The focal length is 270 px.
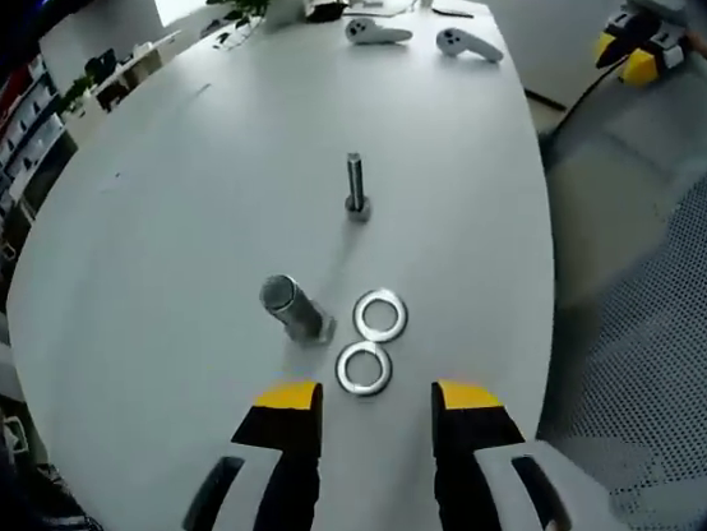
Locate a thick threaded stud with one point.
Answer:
(294, 306)

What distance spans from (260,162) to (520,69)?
2265 millimetres

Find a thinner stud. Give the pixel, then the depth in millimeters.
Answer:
[355,186], 182 millimeters

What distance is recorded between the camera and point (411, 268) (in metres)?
0.193

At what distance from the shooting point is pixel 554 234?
20.6 centimetres

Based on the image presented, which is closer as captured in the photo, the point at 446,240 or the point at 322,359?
the point at 322,359

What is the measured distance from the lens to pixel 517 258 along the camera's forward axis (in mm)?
189

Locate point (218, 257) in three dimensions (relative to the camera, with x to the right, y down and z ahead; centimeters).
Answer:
(-11.5, -0.7, 21.0)

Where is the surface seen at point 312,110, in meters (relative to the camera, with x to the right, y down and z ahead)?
(-0.054, -0.191, 0.293)

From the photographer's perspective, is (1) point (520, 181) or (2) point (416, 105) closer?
(1) point (520, 181)

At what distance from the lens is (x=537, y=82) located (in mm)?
1377

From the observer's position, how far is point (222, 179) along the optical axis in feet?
0.829

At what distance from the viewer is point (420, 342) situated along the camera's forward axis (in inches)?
6.68

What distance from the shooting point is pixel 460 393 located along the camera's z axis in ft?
0.285

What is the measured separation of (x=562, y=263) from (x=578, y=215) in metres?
0.065

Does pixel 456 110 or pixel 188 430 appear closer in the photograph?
pixel 188 430

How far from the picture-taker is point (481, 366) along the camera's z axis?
15.8cm

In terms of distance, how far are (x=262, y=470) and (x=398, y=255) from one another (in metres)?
0.169

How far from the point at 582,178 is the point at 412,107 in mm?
216
